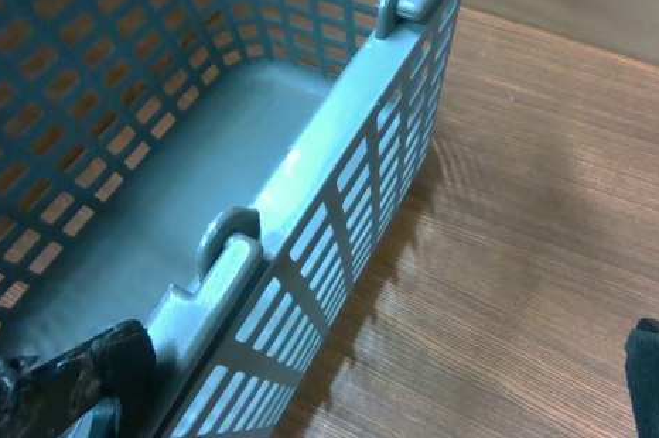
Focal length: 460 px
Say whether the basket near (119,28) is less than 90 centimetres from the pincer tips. yes
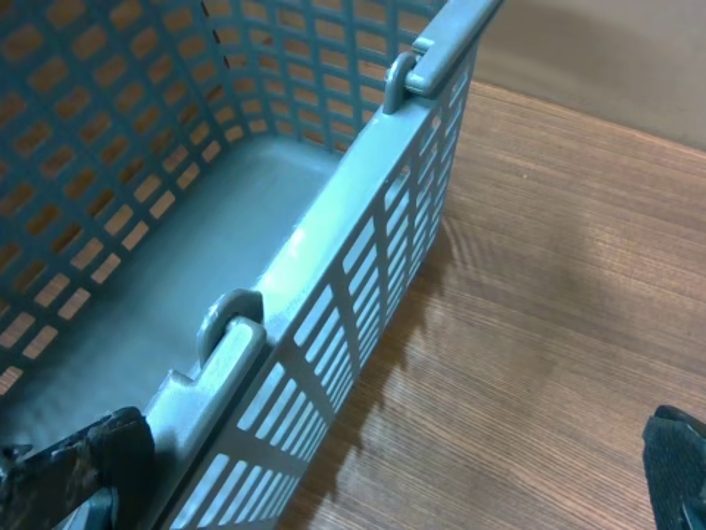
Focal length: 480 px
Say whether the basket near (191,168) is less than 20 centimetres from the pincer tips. no
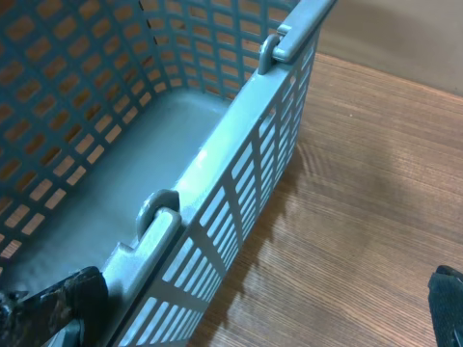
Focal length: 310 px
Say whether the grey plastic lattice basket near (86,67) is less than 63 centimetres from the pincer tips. yes
